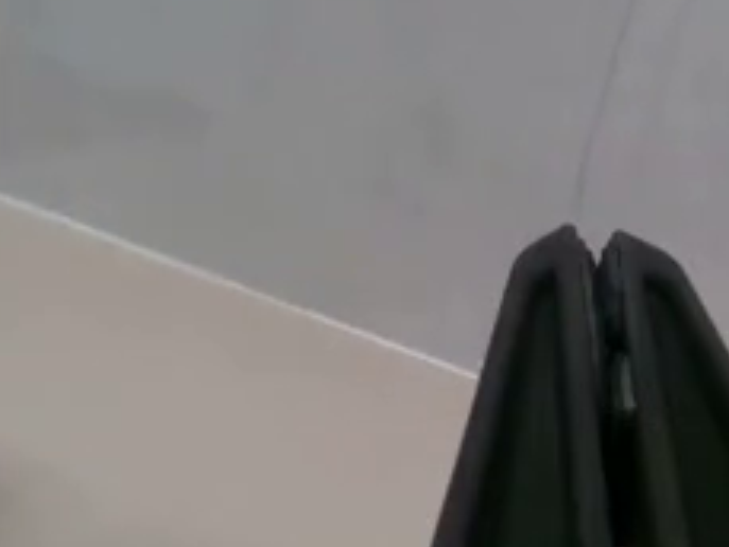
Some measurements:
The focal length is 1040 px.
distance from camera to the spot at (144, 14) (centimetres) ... 95.9
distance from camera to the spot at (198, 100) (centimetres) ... 95.5
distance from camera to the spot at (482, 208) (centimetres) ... 84.1
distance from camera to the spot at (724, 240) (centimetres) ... 74.6
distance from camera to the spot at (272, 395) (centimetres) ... 70.0
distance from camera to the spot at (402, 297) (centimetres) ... 90.3
